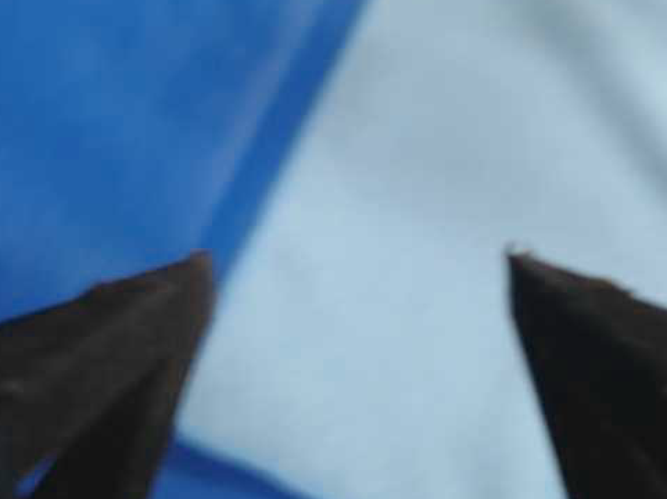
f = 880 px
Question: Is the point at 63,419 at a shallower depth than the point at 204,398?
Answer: Yes

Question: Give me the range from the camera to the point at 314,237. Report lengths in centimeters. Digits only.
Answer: 30.8

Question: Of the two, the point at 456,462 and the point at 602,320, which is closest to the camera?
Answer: point at 602,320

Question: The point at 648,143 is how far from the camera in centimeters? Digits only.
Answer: 32.1

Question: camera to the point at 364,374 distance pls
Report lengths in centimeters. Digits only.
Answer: 28.6

